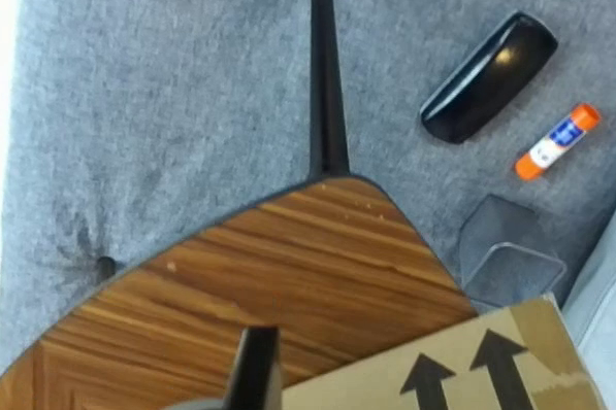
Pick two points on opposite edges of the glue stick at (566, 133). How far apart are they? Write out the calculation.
Physical size ≈ 10.8 cm
Endpoints: (519, 176), (595, 108)
Size in the image = √((595 - 519)² + (176 - 108)²) = 102 px
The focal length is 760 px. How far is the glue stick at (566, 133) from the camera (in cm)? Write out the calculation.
Distance from the camera = focal length · physical size / size in the image = 760 · 10.8 / 102 = 80.5 cm
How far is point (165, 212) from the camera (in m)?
0.871
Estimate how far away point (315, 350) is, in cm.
36.3
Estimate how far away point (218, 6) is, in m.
0.754
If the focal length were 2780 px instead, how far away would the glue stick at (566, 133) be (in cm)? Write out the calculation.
Distance from the camera = focal length · physical size / size in the image = 2780 · 10.8 / 102 = 294.4 cm
